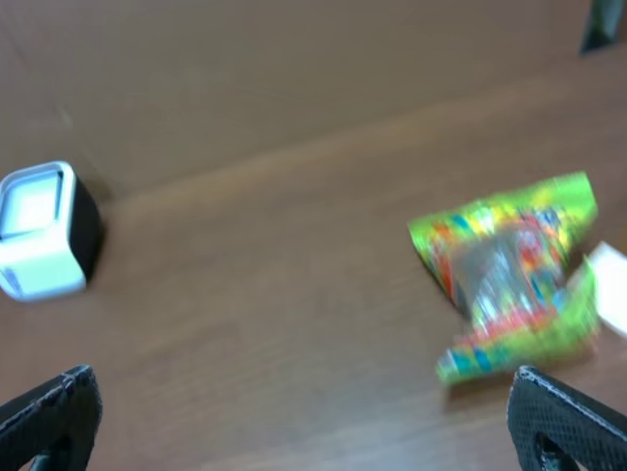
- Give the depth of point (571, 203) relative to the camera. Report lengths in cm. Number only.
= 31.8
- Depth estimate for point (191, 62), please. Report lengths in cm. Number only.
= 47.7
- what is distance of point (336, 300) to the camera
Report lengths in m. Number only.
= 0.372
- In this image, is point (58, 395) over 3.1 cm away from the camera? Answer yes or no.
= yes
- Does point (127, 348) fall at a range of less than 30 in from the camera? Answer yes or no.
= yes
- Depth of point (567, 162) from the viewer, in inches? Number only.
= 17.3
